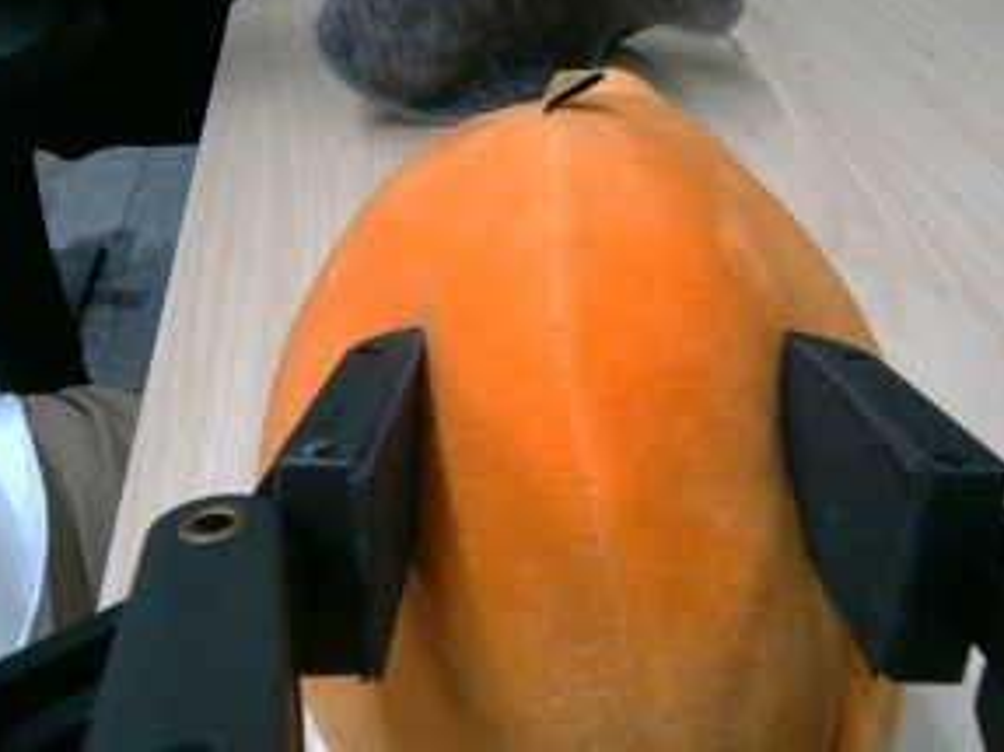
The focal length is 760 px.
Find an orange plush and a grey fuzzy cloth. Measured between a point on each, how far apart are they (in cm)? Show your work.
Orange plush: at (603, 271), depth ≈ 9.1 cm
Grey fuzzy cloth: at (484, 1), depth ≈ 30.3 cm
Gap across the image ≈ 12.8 cm
Depth gap = 30.3 - 9.1 = 21.2 cm
Total distance = √(gap across the image² + depth gap²) = √(12.8² + 21.2²) = 24.8 cm
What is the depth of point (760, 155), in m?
0.31
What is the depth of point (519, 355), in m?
0.09
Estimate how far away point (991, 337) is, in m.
0.23
